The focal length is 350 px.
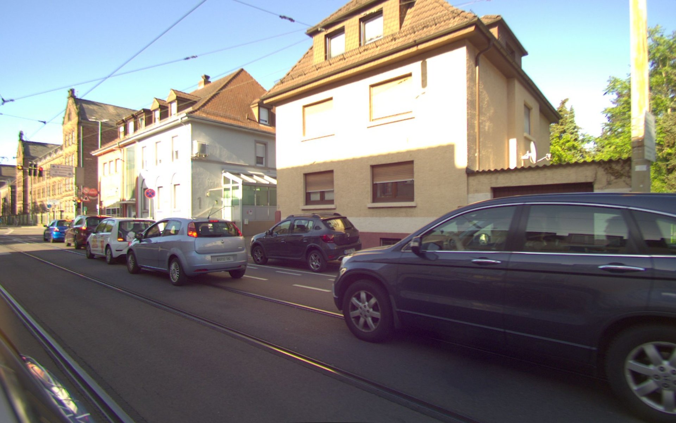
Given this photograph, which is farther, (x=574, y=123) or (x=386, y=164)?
(x=574, y=123)

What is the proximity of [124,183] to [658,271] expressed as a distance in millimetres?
33930

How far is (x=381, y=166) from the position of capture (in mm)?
12922

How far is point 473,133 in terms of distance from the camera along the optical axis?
437 inches

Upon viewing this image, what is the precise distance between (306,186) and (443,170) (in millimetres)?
6356

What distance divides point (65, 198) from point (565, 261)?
78824mm

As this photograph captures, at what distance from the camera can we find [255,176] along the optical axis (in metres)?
25.1

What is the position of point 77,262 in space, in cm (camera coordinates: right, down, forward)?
(-842, 167, 1160)

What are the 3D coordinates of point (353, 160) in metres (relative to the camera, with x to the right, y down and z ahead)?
(0.79, -1.87, 13.55)

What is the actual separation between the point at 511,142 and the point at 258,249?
10515mm

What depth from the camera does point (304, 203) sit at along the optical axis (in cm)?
1549

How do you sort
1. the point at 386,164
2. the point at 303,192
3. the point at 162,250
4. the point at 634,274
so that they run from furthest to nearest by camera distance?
the point at 303,192 → the point at 386,164 → the point at 162,250 → the point at 634,274

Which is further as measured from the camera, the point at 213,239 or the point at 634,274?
the point at 213,239

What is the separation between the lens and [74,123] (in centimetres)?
5982

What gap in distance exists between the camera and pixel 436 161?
11368 millimetres

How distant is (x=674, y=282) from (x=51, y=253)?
60.1 ft

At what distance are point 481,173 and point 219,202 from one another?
17996mm

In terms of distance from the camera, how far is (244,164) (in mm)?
25269

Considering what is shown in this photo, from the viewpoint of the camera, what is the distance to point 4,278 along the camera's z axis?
8.77 meters

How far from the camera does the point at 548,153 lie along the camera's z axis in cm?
1415

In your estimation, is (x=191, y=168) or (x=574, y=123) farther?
(x=574, y=123)

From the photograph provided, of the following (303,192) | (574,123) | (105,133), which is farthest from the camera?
(105,133)

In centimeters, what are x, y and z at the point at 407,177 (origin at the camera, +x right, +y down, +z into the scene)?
(259, -111, 1222)
